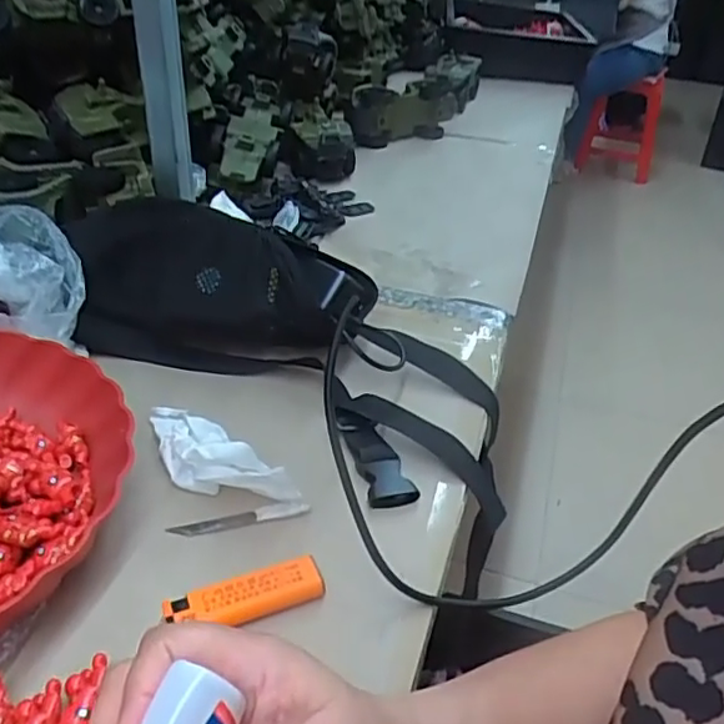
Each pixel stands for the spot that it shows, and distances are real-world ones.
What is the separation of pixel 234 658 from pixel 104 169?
1.959 ft

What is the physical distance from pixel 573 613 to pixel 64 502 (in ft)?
3.79

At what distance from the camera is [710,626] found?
236 millimetres

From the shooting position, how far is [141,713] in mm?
217

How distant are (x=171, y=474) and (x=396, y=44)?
1.40 metres

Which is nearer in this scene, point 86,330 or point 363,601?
point 363,601

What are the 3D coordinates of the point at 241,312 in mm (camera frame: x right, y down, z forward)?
(-91, -37, 523)

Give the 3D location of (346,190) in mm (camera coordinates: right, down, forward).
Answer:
(-21, -231, 934)

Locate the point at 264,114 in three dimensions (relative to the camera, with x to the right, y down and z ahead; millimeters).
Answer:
(-133, -336, 943)

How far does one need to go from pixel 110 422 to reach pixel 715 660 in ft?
1.13

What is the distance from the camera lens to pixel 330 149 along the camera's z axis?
0.93 metres

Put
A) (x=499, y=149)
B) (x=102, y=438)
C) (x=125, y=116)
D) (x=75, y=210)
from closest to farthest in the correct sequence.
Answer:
(x=102, y=438) → (x=75, y=210) → (x=125, y=116) → (x=499, y=149)

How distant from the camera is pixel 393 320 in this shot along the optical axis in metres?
0.63

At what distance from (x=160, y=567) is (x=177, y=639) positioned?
6.30 inches

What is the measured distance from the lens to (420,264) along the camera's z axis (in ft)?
2.52

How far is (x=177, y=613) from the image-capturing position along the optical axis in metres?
0.35

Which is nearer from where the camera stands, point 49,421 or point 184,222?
point 49,421

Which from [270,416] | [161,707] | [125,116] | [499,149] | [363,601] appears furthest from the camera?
[499,149]

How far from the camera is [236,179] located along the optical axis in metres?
0.84

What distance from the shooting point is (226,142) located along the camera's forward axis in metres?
0.87

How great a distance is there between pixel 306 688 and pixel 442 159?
1018 millimetres

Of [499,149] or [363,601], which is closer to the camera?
[363,601]

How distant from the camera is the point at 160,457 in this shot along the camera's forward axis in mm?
452
